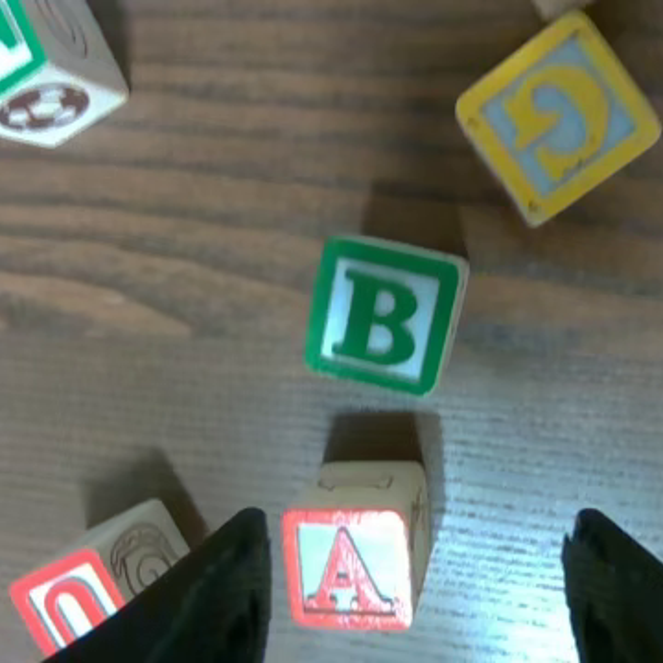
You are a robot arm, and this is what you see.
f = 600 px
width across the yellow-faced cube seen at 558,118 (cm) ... 3.1
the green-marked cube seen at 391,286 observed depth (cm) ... 12.6
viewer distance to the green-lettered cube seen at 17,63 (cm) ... 13.4
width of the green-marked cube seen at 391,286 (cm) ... 3.1
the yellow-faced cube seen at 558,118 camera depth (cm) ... 11.7
